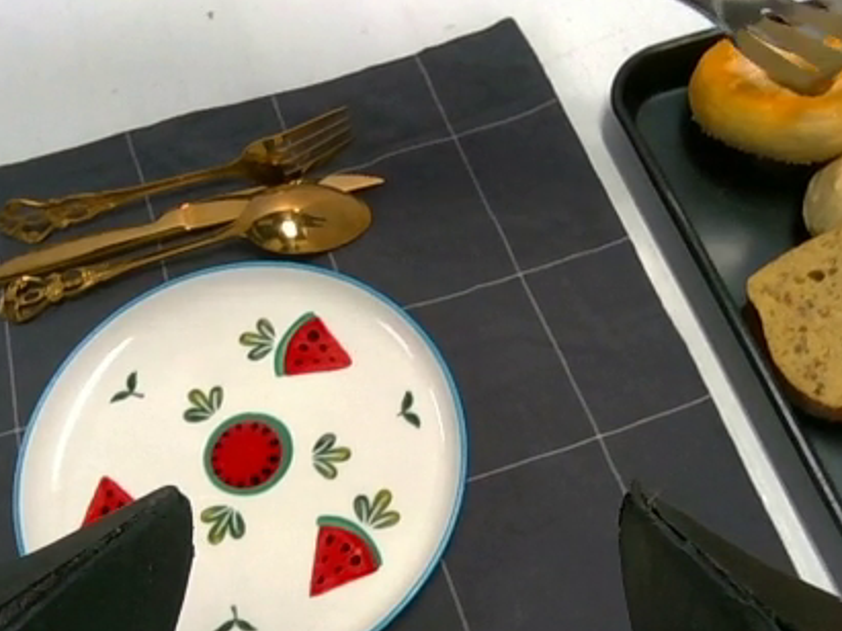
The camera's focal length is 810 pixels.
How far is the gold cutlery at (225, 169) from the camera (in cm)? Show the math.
Physical span ≈ 20.0 cm
Endpoints: (4, 231), (351, 134)
Span in pixels = √((351 - 4)² + (231 - 134)²) = 360 px
Distance from the camera = focal length × physical span / span in pixels = 810 × 20.0 / 360 = 45.0 cm
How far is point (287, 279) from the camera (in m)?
0.405
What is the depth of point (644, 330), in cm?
39.4
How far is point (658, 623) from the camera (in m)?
0.127
